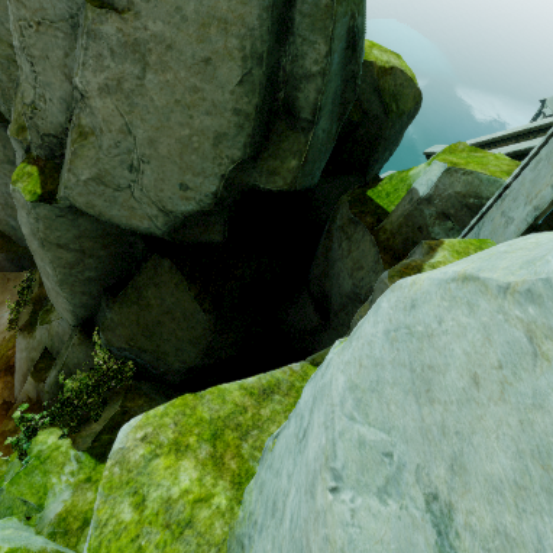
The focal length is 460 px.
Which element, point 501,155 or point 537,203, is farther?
point 501,155

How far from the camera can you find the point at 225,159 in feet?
21.2

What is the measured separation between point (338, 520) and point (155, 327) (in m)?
6.92

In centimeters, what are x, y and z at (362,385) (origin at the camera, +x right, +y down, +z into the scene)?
(43, 54, 250)

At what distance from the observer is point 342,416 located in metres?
2.50

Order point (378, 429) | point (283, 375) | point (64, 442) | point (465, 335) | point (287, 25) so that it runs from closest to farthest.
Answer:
point (465, 335)
point (378, 429)
point (283, 375)
point (287, 25)
point (64, 442)

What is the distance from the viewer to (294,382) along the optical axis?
4.73 metres

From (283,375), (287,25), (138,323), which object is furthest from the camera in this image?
(138,323)

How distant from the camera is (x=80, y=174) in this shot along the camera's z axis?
6.84 m

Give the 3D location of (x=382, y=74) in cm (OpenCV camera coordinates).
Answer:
(218, -420, 940)

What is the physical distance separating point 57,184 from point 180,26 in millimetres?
3557

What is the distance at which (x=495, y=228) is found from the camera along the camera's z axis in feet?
21.5

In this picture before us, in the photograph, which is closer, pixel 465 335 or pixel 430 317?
pixel 465 335

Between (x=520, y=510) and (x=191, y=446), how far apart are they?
2.61 meters

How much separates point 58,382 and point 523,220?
10603mm

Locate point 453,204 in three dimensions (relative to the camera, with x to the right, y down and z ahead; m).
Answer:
(2.65, -1.12, 7.20)

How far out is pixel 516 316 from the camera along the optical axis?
78.9 inches

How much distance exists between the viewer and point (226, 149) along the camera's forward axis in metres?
6.37

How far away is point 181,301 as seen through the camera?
8.30 m

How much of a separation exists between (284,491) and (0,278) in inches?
815

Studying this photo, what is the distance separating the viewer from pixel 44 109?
6.93 m

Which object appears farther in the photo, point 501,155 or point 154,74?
point 501,155

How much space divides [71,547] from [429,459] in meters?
6.62
